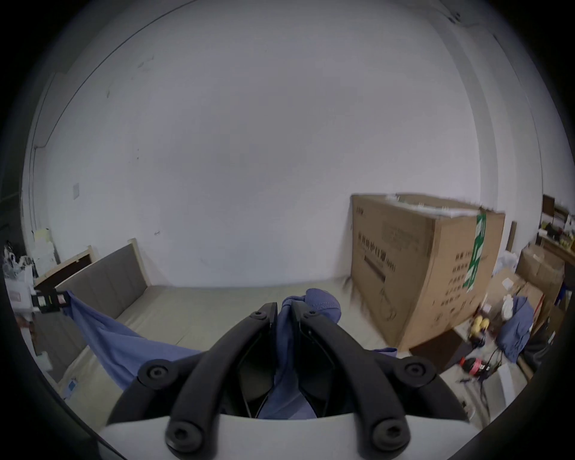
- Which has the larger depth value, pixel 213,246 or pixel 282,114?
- pixel 213,246
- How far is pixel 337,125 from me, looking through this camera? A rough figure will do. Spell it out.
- seventy-nine centimetres
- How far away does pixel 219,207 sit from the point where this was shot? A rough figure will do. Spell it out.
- ninety-two centimetres
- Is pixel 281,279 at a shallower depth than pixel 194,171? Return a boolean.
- false
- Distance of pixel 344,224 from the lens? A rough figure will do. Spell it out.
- ninety-five centimetres
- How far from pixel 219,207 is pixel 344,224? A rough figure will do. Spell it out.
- seventy-two centimetres
